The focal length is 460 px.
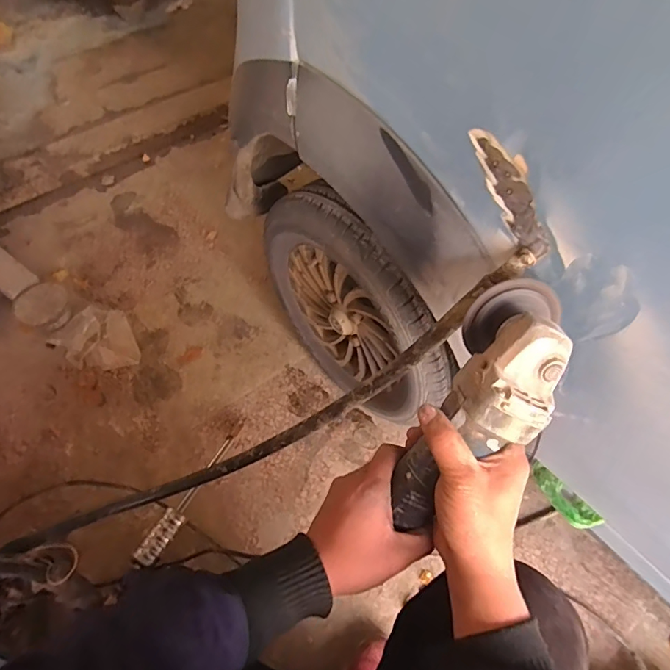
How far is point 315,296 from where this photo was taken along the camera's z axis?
0.922 m

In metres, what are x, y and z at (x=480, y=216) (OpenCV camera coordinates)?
(0.136, -0.110, 0.424)

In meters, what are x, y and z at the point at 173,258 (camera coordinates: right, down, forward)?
(-0.463, -0.218, 1.310)

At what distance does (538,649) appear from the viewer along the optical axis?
0.333 metres

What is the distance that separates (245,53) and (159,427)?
2.482 feet

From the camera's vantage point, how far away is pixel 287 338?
1141 millimetres

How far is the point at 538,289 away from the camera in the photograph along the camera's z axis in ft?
1.327

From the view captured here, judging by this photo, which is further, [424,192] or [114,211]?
[114,211]

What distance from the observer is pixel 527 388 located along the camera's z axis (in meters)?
0.364

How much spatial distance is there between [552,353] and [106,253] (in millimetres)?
1306

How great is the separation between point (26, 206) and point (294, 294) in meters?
1.069

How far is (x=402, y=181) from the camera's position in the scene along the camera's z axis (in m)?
0.468

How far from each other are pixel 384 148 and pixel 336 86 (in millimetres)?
85

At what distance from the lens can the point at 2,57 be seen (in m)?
2.036

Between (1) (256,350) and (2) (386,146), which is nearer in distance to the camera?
(2) (386,146)

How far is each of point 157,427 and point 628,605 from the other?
3.169ft

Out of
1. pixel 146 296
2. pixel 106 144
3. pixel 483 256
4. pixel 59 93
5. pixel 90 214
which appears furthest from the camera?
pixel 59 93

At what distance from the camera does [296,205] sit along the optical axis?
0.739m

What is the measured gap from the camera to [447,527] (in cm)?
36.4

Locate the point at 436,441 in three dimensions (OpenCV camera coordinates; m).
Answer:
(0.083, 0.087, 0.372)

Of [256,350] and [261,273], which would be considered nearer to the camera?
[256,350]

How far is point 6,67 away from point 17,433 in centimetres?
184.3

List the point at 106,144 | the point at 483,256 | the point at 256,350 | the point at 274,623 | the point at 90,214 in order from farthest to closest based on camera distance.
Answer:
the point at 106,144 > the point at 90,214 > the point at 256,350 > the point at 483,256 > the point at 274,623
